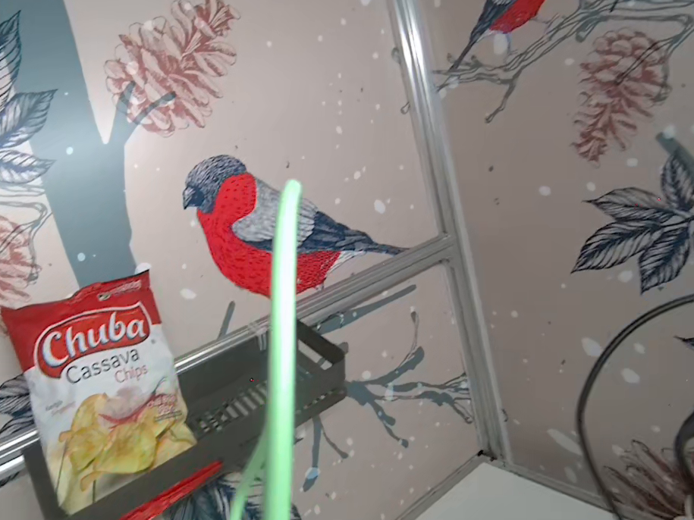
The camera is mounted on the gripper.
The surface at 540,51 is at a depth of 812 mm.
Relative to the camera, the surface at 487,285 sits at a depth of 1029 mm.
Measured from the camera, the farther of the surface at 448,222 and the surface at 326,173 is the surface at 448,222.
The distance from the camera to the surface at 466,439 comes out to 1101 mm.
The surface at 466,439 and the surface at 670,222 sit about 546 mm from each other.
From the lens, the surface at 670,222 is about 764 mm away.
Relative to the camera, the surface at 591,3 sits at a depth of 744 mm.
